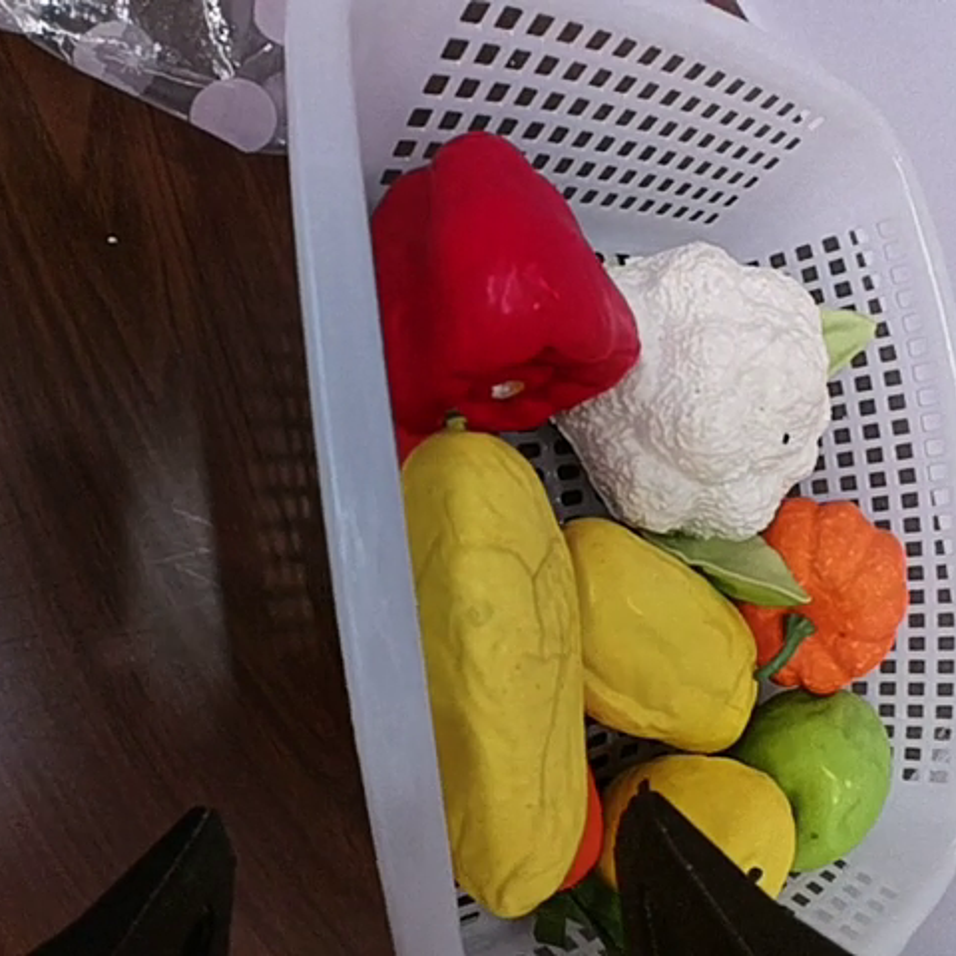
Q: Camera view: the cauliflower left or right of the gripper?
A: Right.
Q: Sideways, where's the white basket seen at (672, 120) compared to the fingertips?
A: 9cm to the right.
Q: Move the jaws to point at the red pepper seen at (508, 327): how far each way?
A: 2cm to the right / 6cm up.
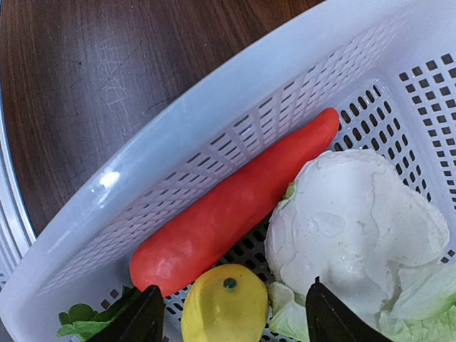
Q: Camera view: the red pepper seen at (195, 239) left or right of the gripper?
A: Left.
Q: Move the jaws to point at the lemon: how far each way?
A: 0cm to the left / 2cm down.
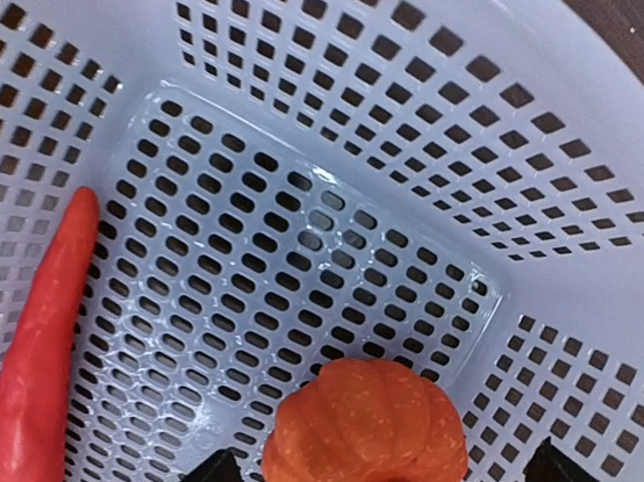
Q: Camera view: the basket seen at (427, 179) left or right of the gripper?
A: Right.
